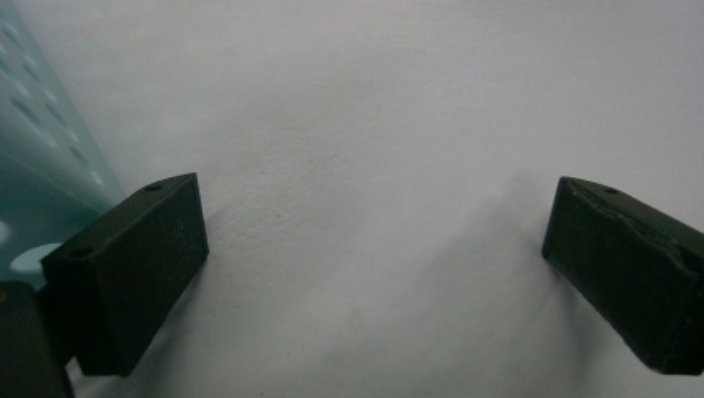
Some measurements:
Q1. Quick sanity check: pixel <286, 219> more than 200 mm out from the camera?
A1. no

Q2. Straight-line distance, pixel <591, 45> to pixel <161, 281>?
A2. ~160 mm

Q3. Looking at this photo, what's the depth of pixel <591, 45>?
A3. ~133 mm

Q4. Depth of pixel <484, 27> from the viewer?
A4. ~135 mm

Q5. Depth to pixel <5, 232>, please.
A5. ~66 mm

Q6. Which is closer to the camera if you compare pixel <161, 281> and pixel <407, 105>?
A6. pixel <161, 281>

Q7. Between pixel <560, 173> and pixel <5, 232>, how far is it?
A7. ~136 mm

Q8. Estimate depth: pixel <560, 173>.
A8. ~111 mm

